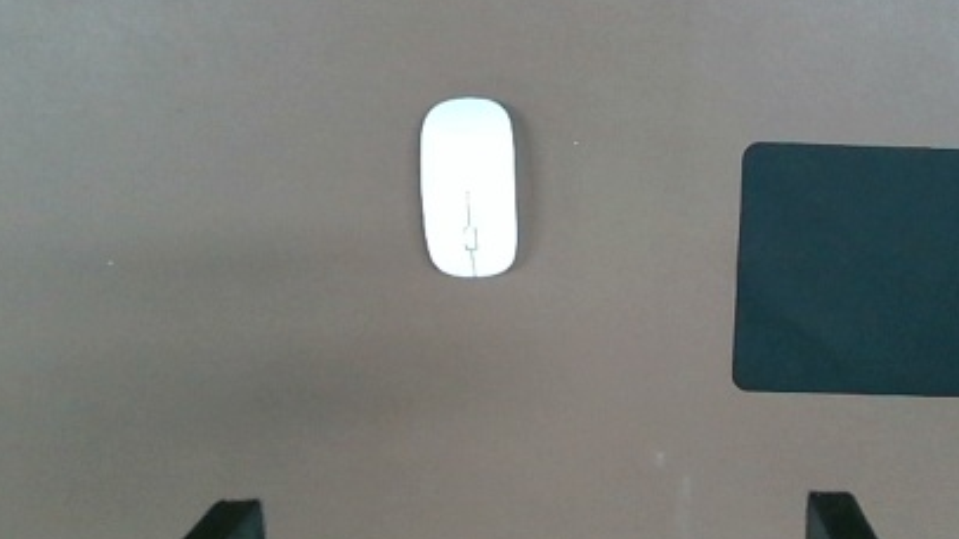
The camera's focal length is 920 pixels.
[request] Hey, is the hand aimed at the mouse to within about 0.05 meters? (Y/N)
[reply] N
